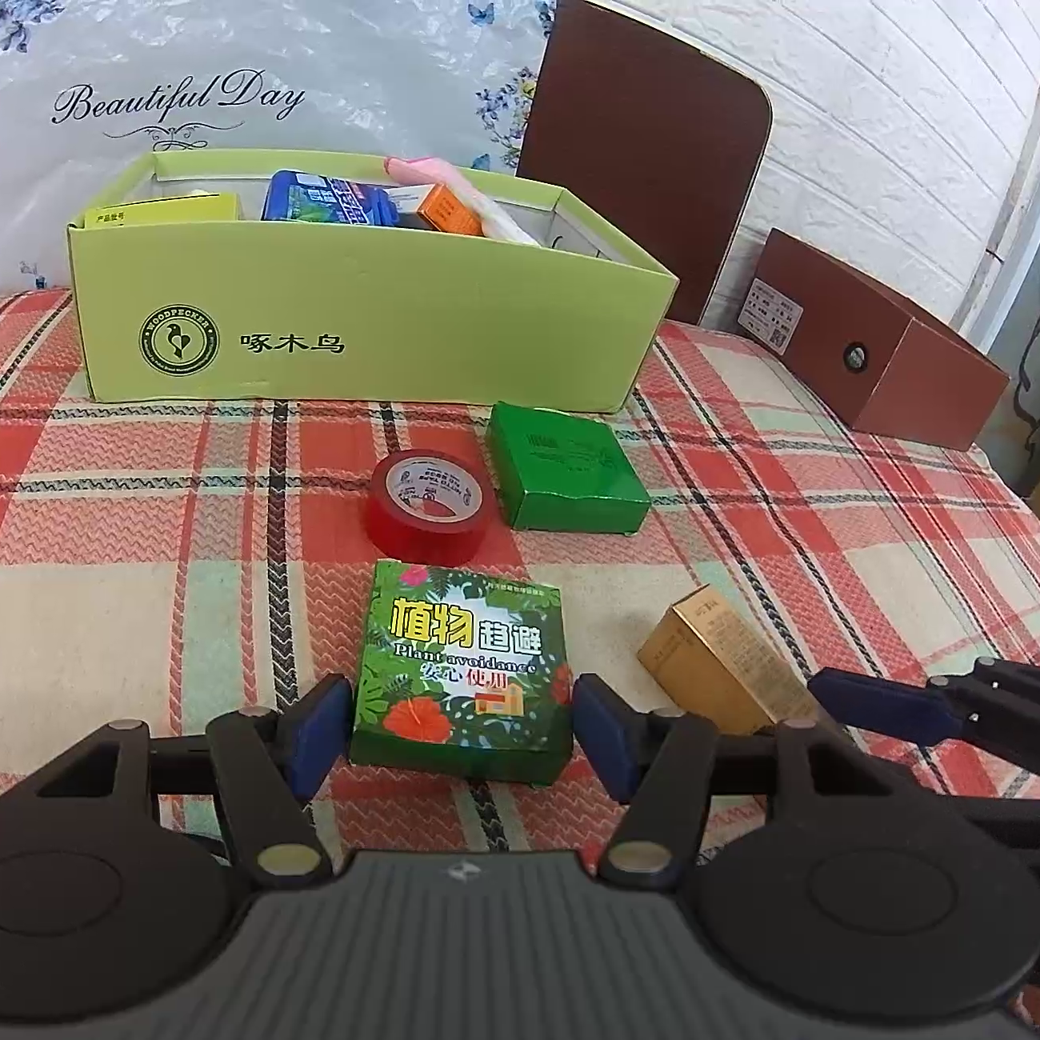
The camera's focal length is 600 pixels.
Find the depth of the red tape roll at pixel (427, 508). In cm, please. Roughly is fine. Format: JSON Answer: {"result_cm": 21}
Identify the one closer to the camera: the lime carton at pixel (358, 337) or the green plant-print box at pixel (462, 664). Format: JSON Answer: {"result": "green plant-print box"}
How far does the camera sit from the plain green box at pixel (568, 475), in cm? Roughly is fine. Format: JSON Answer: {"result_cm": 24}
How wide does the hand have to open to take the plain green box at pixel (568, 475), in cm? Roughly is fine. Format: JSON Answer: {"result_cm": 6}
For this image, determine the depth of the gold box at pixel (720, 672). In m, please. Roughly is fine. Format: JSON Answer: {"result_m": 0.17}
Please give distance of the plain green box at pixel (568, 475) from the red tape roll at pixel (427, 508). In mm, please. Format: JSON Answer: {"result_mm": 66}
